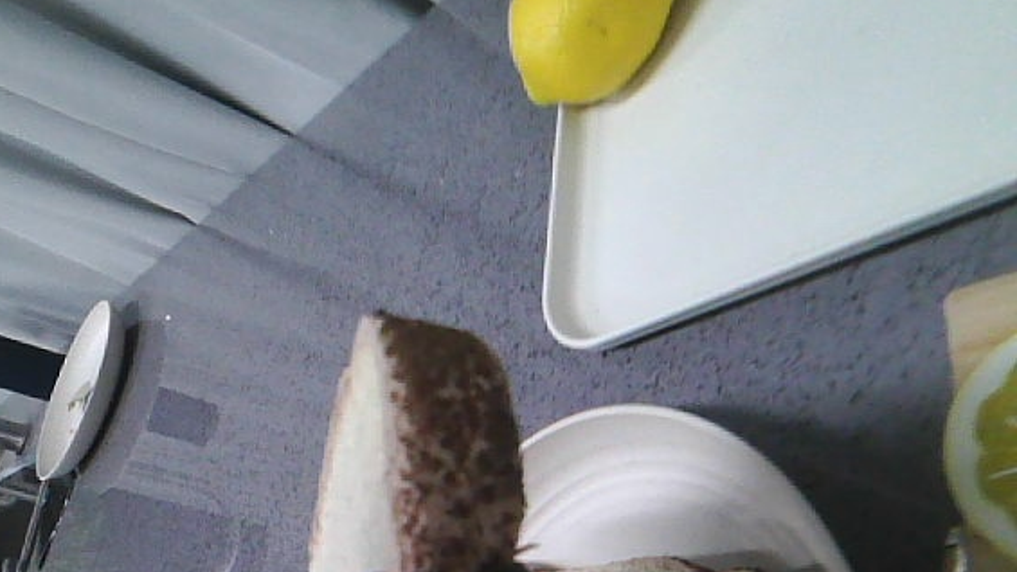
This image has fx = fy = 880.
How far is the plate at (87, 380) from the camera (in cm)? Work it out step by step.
Actual span ~ 19.7 cm
Edge pixels: (49, 480), (114, 312)
Span in pixels = sqrt((114 - 49)**2 + (480 - 312)**2) = 180 px
Depth = focal length * actual span / span in pixels = 880 * 19.7 / 180 = 96.3 cm
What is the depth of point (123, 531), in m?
0.771
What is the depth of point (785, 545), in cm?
22.6
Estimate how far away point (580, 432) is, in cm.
31.0
